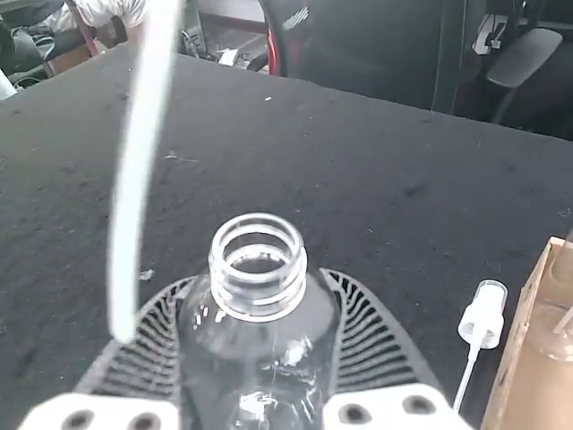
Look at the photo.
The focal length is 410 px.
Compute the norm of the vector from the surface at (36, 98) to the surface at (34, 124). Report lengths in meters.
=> Straight line: 0.066 m.
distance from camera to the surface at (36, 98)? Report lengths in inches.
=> I'd say 20.3 in.
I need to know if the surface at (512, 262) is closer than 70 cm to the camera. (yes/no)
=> Yes
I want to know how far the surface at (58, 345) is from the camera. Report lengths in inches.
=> I'd say 10.7 in.
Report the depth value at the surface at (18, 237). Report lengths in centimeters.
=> 34.4 cm or so.
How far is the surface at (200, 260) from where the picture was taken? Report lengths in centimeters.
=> 30.6 cm.
